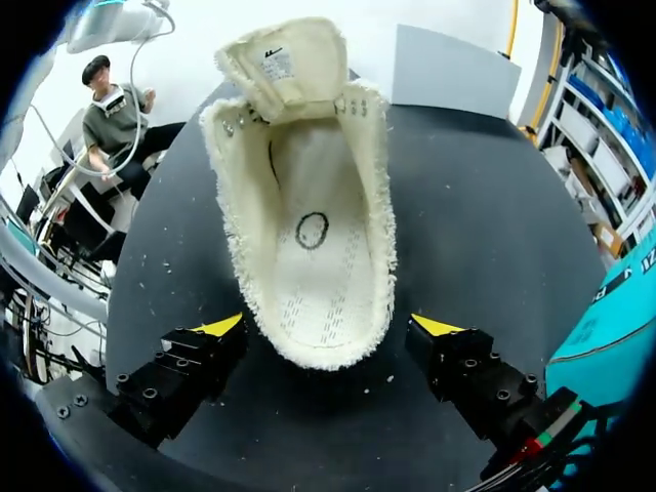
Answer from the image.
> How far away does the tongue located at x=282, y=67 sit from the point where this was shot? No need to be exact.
12 cm
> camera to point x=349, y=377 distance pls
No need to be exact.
11 cm
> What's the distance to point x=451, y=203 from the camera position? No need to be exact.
17 cm
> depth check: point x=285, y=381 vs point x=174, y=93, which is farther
point x=174, y=93
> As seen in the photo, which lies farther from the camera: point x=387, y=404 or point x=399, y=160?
point x=399, y=160
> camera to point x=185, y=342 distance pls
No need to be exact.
6 cm
